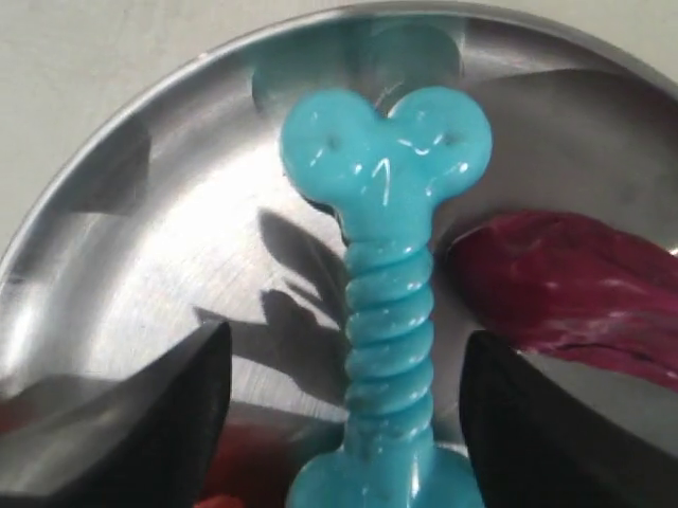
pixel column 57, row 78 vs the small turquoise rubber bone located at column 390, row 318 nearer ... The small turquoise rubber bone located at column 390, row 318
farther of pixel column 268, row 178 and pixel column 394, row 373 ... Pixel column 268, row 178
farther from lens, pixel column 531, row 489 or pixel column 36, row 105 ... Pixel column 36, row 105
range to pixel column 90, row 21 ... 16.1cm
